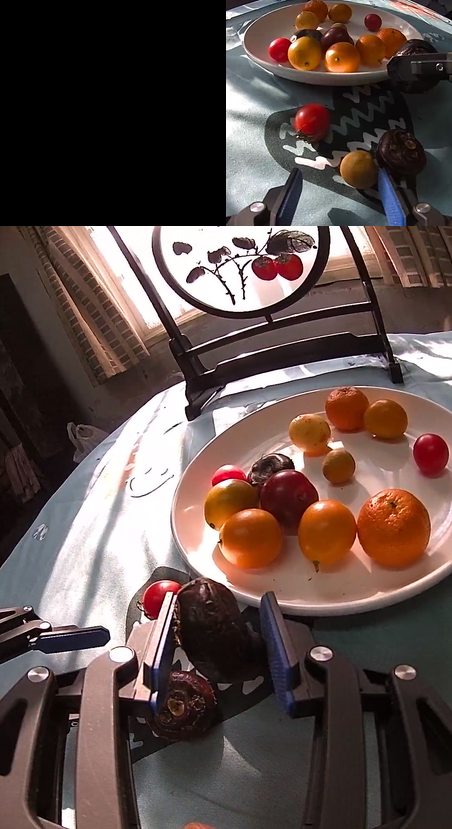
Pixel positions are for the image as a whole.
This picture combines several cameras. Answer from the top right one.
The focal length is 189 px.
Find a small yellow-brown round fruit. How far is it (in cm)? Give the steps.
Position in the image: (358, 169)
Edge pixels: (350, 152), (367, 189)
Apparent size = √((367 − 350)² + (189 − 152)²) = 41 px
Physical size ≈ 3.0 cm
Distance from the camera = focal length × physical size ÷ apparent size = 189 × 3.0 ÷ 41 = 13.8 cm
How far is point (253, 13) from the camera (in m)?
0.356
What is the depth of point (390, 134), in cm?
14.5
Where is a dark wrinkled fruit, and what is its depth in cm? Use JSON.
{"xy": [401, 152], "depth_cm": 13.4}
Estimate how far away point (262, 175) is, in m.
0.140
